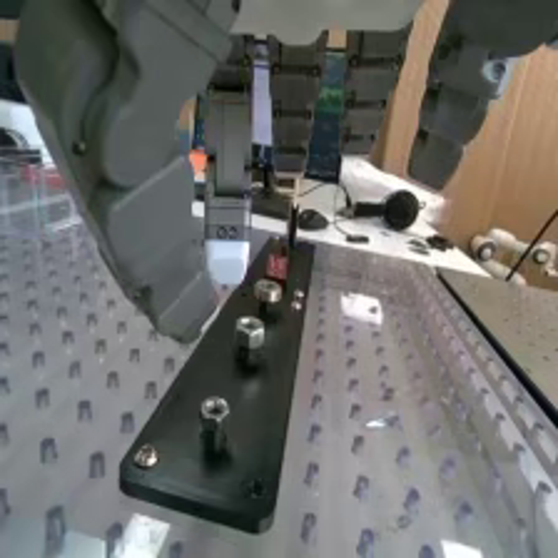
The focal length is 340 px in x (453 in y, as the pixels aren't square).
depth of the spot at pixel (x=544, y=208) relative to the spot at pixel (x=260, y=275), how much more
(in inches) Leave out the unit.
89.8
Which is further into the scene, the bearing at (x=267, y=292) or the larger nut at (x=250, y=332)?
bearing
Of the two, the smaller nut at (x=215, y=414) and the spot at pixel (x=459, y=205), which is closest to the camera?
smaller nut at (x=215, y=414)
What is the distance between the camera and the spot at pixel (x=90, y=409) (inches)? Leave out the unit.
7.2
How far away does the spot at pixel (x=387, y=287) sit from the point where this was shot (inches)? Leave out the unit.
16.4
How far away from the viewer does the spot at pixel (x=529, y=412) sit (inches)? Leave out the unit.
9.5
